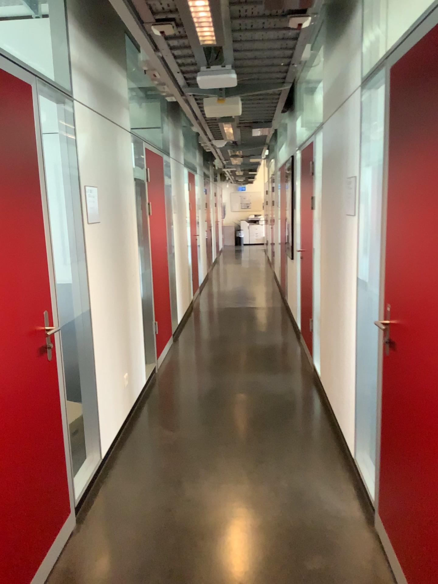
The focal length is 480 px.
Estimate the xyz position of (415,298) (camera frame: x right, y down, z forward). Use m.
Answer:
(0.73, 0.05, 1.79)

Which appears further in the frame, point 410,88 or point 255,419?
point 255,419

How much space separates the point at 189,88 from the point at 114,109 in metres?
0.64

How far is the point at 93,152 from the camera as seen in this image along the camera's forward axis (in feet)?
9.49

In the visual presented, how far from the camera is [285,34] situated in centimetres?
226

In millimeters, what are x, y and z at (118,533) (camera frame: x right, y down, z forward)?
(-482, 1204, 2348)

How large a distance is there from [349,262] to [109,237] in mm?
1568

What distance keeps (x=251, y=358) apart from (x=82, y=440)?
232 cm

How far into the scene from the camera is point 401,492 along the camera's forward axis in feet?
6.11

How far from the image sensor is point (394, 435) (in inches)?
76.5

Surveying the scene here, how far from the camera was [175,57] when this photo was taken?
95.4 inches

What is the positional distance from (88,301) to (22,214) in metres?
0.93

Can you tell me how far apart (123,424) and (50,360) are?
5.06 ft

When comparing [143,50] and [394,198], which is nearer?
[394,198]

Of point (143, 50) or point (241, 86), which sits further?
point (241, 86)

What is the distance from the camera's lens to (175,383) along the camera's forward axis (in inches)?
169

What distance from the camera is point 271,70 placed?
2.72m

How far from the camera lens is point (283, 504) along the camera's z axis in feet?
8.32

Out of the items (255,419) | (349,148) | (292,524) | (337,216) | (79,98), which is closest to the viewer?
(292,524)

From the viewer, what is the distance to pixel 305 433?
3293 millimetres

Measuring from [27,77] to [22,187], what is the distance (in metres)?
0.50

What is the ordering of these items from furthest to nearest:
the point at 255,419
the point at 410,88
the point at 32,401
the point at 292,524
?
1. the point at 255,419
2. the point at 292,524
3. the point at 32,401
4. the point at 410,88

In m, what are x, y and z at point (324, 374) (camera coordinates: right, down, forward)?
(0.82, 0.69, 3.77)
